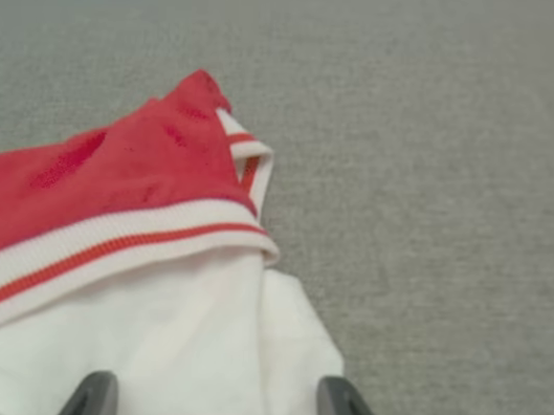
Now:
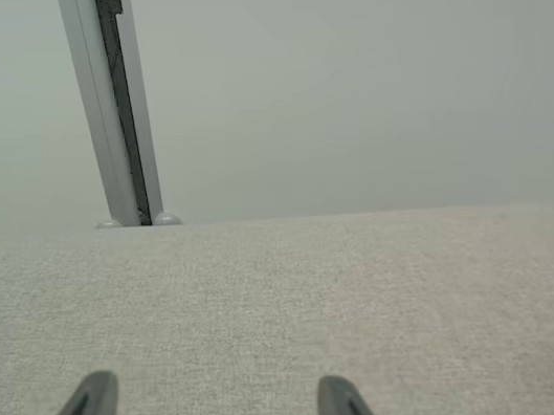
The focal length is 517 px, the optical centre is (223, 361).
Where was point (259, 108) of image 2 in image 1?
out of view
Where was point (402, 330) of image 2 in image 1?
[492, 121]
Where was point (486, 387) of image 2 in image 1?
out of view
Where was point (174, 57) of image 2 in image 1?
out of view
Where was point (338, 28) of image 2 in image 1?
out of view
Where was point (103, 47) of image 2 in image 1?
out of view
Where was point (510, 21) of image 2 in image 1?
out of view
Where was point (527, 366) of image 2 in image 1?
out of view
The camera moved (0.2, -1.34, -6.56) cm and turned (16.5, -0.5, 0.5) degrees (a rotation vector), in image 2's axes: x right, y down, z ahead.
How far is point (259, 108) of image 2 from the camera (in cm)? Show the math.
In image 1: out of view, so can't triangulate
Depth ≈ 59.1 cm
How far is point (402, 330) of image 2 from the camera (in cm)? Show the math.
In image 1: (492, 121)
Lens distortion: small
Corrected for the turn = (492, 121) rotated by (-16.5, 0.5, -0.5) degrees = (474, 282)
Shift in x = 474 − 402 = 72 px
Pixels from centre = 474 − 223 = 251 px
Depth = (focal length × move right − pixels from centre × move ahead) / shift = (517 × 0.2 − 251 × (-6.56)) / 72 = (103.4 − (-1646.56)) / 72 = 1749.96 / 72 = 24.3 cm
